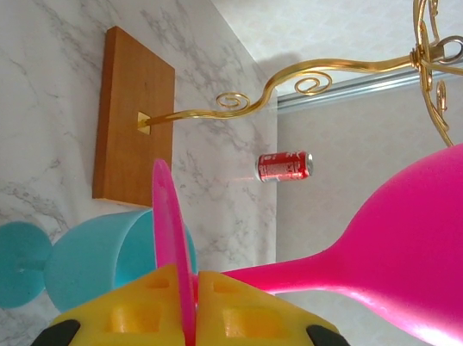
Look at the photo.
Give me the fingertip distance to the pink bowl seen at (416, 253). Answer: 61 millimeters
